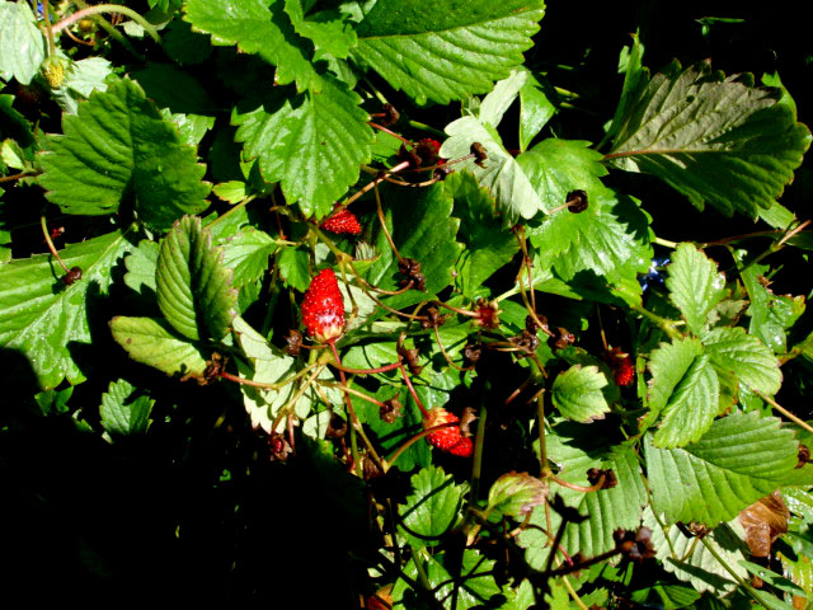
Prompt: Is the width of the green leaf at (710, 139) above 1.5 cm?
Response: yep

